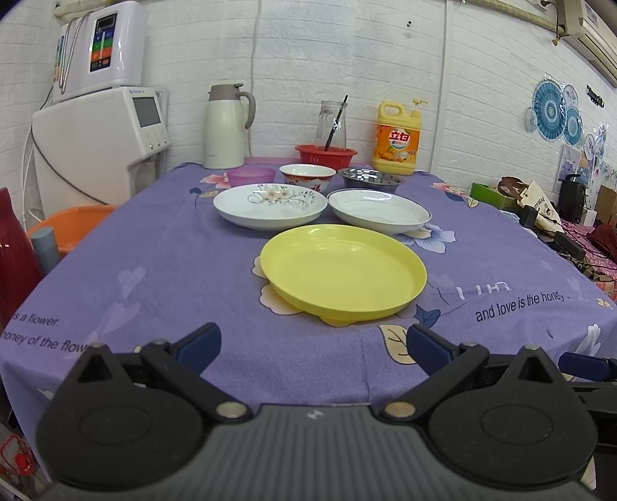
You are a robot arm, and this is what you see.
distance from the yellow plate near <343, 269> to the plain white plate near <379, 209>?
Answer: 21.7 cm
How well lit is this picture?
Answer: Brightly and evenly lit.
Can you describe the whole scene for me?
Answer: A table with a purple, flower-printed cloth holds several plates and bowls, with a pitcher-like flask and a yellow jug behind them. White machines stand on the left, and a white brick wall fills the background. Two dark gripper fingers reach in from the bottom of the view.
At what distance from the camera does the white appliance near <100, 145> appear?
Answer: 57.9 cm
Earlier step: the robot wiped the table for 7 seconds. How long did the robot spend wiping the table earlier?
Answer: 7 seconds
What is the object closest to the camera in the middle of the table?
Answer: It is a round, shallow yellow plate or dish.
